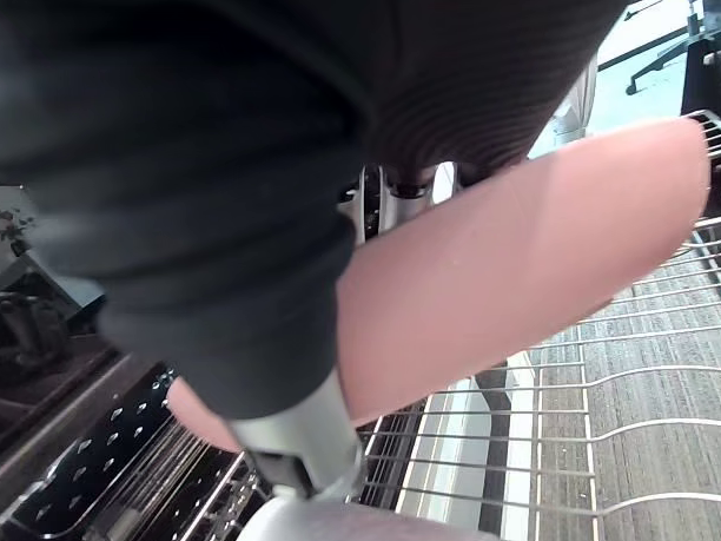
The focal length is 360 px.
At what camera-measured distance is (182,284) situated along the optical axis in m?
0.06

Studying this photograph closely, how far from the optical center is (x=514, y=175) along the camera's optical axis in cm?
8.5

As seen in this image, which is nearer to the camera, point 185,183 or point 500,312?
point 185,183

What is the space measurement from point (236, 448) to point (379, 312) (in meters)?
0.05

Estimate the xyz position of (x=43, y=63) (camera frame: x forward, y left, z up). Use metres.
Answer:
(0.041, 0.037, 0.024)

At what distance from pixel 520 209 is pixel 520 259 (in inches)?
0.45

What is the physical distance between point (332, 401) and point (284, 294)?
33 millimetres

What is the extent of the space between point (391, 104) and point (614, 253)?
0.196ft

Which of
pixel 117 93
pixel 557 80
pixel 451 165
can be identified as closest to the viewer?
pixel 117 93

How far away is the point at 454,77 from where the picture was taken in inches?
2.51

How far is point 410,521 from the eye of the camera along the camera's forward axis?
0.15m

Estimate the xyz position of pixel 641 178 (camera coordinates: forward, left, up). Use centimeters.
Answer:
(8.0, -6.1, 2.0)

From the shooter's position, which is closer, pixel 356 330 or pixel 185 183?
pixel 185 183

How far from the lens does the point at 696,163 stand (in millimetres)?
84

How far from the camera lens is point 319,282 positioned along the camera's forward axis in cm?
6.6

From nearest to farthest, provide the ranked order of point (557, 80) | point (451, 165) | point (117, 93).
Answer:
point (117, 93), point (557, 80), point (451, 165)

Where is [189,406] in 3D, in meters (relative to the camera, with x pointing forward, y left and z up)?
(0.087, 0.043, -0.034)

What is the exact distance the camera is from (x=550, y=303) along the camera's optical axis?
0.281 ft

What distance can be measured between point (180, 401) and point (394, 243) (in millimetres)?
67

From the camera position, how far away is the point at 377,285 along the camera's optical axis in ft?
0.27

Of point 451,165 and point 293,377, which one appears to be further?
point 451,165

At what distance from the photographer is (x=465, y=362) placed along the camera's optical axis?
90 millimetres

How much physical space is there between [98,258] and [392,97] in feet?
0.18
